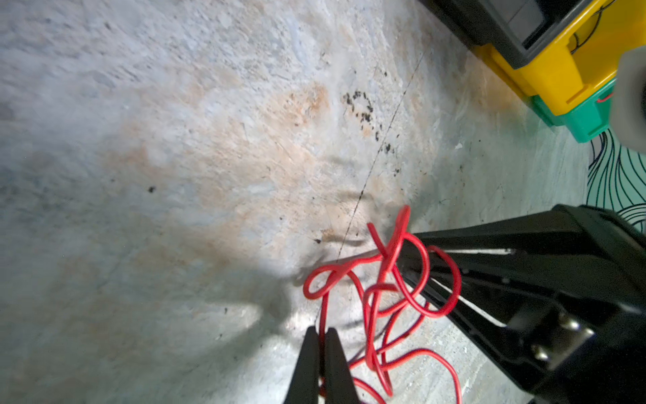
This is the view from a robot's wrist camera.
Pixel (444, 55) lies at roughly 0.168 m from the camera.
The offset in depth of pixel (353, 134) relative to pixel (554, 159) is -0.213 m.
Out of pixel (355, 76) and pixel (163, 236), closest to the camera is pixel (163, 236).
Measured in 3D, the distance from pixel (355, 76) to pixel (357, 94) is 0.008 m.
